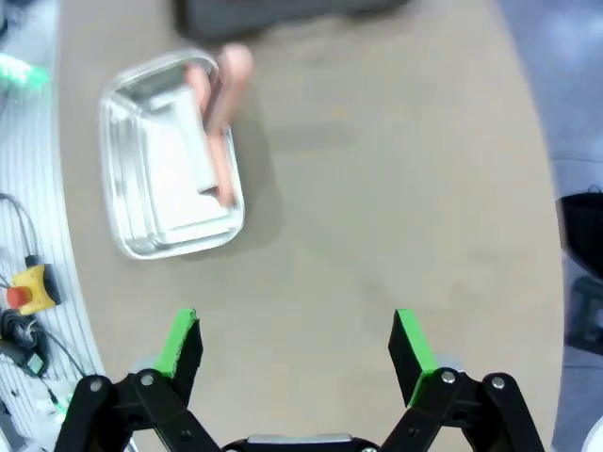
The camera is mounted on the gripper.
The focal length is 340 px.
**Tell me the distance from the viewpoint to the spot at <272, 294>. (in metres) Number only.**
0.349

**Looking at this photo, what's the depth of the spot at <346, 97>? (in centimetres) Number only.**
34.0

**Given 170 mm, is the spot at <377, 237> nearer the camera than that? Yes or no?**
no

